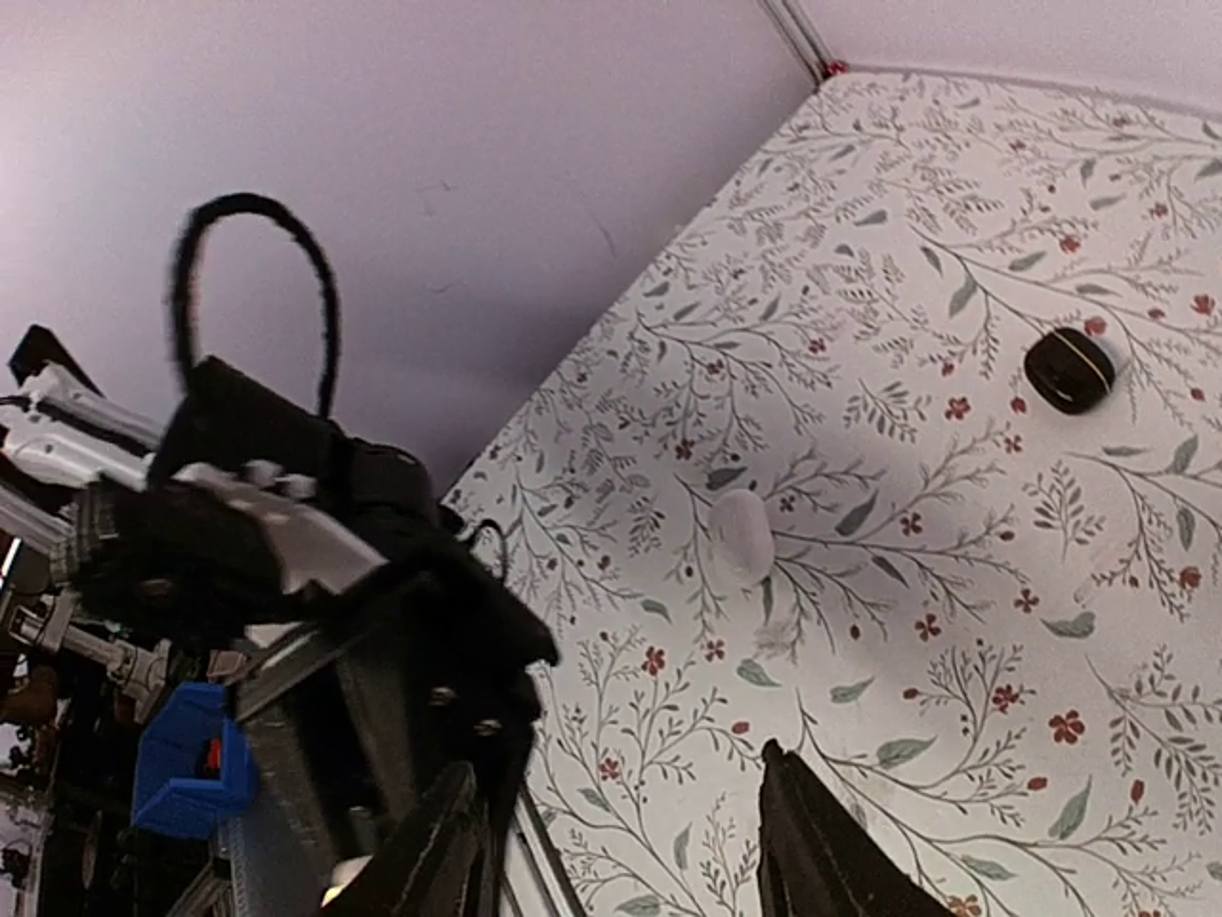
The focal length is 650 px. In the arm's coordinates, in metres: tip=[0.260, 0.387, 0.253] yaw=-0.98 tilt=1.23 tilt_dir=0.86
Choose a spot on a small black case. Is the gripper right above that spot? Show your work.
Small black case: at (1066, 367)
Where the gripper would land: (948, 827)
Offset right in the image ≈ 0.138 m
Offset up in the image ≈ 0.202 m
Image right, in the arm's axes = (cos(yaw), sin(yaw)) = (cos(-0.98), sin(-0.98)) = (0.557, -0.830)
Image up, in the arm's axes = (-sin(yaw), cos(yaw)) = (0.830, 0.557)
Move = offset right × image right + offset up × image up = 0.138 × (0.557, -0.830) + 0.202 × (0.830, 0.557) = (0.245, -0.002) m
Target = tip + move = (0.260, 0.387) + (0.245, -0.002) = (0.505, 0.385) m
Length of the move = √(0.245² + (-0.002)²) = 0.245 m
Lined up (within 0.02 m)? 0.245 ≥ 0.02, so no
